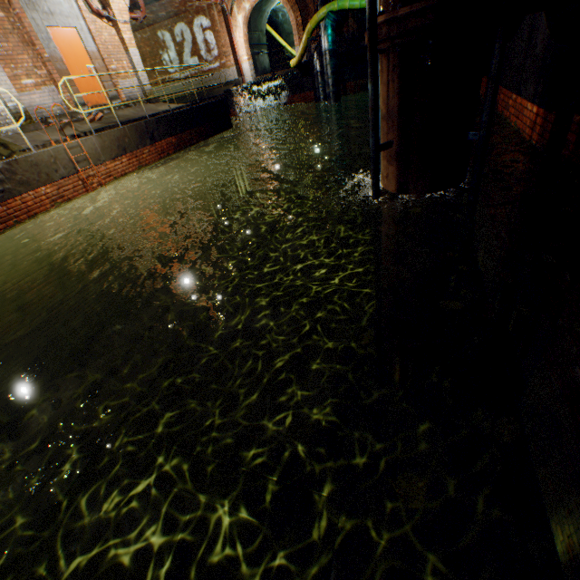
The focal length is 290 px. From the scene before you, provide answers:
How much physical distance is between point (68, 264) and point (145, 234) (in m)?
2.64

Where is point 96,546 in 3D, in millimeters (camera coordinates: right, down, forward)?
(-3255, 4322, 4879)

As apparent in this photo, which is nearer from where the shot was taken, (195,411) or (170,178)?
(195,411)

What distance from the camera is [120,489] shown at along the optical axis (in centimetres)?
552

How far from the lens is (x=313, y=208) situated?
48.5 feet

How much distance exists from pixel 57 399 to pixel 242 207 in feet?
35.2

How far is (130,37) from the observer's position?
1105 centimetres

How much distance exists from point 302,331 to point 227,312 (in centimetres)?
261

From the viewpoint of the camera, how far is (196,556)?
178 inches

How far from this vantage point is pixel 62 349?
7.48 meters

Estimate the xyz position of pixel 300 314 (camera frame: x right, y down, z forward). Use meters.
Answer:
(0.30, 0.70, 8.46)

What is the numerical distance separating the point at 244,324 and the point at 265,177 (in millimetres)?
13556

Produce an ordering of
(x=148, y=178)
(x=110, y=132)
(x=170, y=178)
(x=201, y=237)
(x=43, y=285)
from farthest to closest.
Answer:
(x=201, y=237), (x=170, y=178), (x=148, y=178), (x=110, y=132), (x=43, y=285)

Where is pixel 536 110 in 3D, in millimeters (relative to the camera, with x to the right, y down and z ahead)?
(3503, -2552, 4113)

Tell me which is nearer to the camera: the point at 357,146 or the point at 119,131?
the point at 119,131

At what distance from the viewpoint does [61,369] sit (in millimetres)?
7305

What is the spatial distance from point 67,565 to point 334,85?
56.6 ft

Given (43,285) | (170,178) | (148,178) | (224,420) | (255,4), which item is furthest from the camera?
(255,4)

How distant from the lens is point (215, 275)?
34.9 ft

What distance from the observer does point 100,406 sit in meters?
6.82

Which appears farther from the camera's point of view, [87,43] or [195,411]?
[87,43]

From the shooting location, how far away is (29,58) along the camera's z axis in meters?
8.40

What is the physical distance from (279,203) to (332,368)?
35.9 ft
